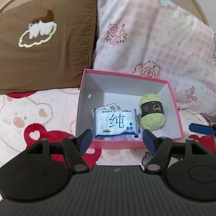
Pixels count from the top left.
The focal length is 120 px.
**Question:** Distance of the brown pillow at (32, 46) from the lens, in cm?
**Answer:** Roughly 30.9 cm from the viewpoint.

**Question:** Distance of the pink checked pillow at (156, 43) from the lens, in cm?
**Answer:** Roughly 33.9 cm from the viewpoint.

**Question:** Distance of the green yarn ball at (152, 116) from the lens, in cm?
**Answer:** Roughly 35.7 cm from the viewpoint.

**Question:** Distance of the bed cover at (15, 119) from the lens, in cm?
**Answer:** Roughly 33.1 cm from the viewpoint.

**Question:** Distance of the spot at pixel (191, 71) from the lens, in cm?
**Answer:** Roughly 37.6 cm from the viewpoint.

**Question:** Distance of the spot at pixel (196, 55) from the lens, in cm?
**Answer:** Roughly 33.4 cm from the viewpoint.

